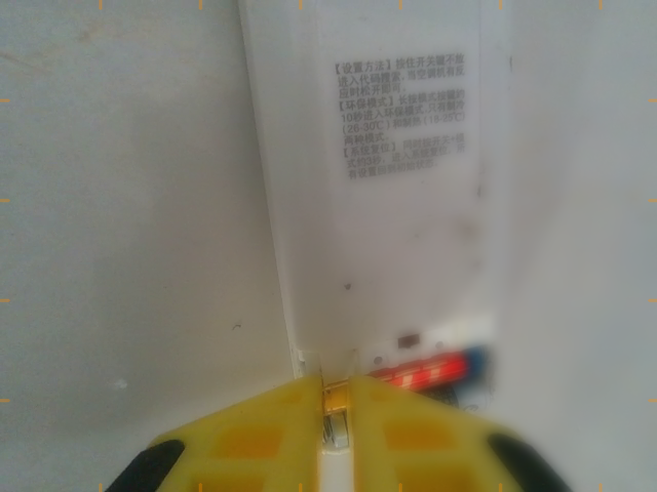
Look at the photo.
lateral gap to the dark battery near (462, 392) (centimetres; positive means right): +3.2
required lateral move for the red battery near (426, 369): right
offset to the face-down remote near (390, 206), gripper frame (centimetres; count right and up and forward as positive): +1.0, +4.4, +0.6
